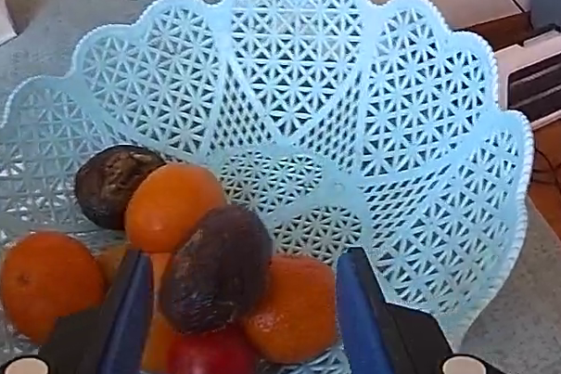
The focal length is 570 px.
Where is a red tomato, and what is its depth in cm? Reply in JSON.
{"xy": [211, 370], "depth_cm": 15.4}
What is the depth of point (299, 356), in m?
0.16
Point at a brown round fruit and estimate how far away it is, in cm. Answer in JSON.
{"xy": [217, 274], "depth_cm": 14.6}
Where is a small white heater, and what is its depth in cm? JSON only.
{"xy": [541, 72], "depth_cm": 115.3}
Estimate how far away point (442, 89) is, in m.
0.21
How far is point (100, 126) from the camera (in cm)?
26.7
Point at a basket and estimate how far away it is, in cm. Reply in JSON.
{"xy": [340, 114], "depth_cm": 24.9}
